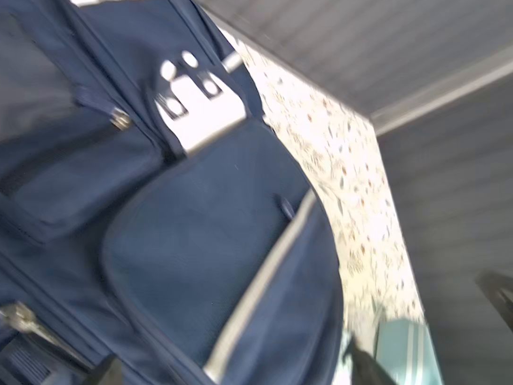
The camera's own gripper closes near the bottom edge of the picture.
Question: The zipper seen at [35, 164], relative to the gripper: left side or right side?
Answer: Left.

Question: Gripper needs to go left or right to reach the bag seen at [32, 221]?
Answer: Left.

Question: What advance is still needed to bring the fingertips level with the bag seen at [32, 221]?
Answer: 0.09 m.

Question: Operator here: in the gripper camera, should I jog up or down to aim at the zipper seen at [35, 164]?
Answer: Up.

